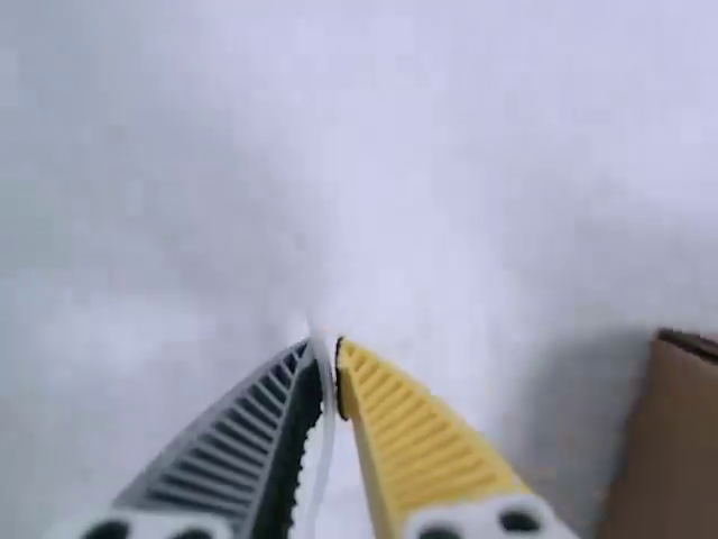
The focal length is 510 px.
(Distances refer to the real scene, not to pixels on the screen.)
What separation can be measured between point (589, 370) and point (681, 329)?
2.9cm

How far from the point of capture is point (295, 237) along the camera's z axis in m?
0.134

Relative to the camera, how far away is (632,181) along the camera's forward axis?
13.8cm

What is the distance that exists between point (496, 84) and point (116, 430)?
0.451 feet

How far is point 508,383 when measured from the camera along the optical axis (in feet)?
0.477

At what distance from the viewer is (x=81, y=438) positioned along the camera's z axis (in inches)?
5.48

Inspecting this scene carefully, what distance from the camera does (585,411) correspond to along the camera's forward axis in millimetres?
149

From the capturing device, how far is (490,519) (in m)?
0.076

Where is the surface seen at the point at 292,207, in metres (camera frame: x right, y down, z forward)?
(-0.018, -0.016, 0.133)

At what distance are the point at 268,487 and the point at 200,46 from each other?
0.102 m

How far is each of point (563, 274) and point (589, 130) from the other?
39 mm

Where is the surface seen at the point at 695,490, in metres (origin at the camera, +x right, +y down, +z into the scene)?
(0.084, 0.055, 0.126)

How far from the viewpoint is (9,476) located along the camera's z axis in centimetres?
13.9

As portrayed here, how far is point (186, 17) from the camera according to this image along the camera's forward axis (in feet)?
0.406

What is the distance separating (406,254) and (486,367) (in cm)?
4.0

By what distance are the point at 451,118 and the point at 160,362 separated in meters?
0.101

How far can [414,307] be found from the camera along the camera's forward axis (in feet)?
0.458

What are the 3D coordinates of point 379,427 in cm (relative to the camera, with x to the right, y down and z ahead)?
(0.4, 3.1, 9.9)
